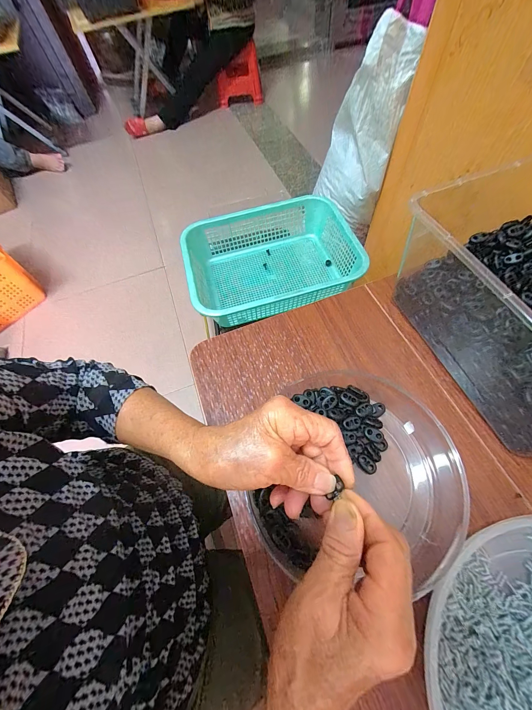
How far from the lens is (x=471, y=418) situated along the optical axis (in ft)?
1.062

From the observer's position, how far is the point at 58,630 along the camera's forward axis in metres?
0.176

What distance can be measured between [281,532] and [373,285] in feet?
1.173

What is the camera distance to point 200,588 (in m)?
0.306

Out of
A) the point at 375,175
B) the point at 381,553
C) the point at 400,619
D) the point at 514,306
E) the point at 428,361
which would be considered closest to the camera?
the point at 400,619

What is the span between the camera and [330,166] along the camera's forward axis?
0.895 meters

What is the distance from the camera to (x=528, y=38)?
0.403m

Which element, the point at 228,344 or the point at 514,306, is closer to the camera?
the point at 514,306

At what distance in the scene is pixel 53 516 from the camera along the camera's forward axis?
20.1 cm

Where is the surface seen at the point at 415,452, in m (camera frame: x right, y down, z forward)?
(0.170, 0.110, 0.307)

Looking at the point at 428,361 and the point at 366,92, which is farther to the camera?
the point at 366,92

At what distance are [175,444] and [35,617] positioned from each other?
12.5 centimetres

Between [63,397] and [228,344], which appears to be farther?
[228,344]

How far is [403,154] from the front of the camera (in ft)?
2.276

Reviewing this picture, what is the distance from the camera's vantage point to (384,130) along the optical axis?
2.205 feet

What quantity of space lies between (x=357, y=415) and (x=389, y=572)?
17.1 centimetres

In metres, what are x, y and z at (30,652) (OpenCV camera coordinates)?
(-0.137, 0.172, 0.160)

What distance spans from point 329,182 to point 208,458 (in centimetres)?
97.3

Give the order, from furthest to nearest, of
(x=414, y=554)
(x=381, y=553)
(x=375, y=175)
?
1. (x=375, y=175)
2. (x=414, y=554)
3. (x=381, y=553)

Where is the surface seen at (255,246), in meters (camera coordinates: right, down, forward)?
(-0.027, -0.302, 0.757)

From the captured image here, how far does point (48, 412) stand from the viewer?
0.248 m

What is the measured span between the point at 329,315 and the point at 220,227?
0.457m
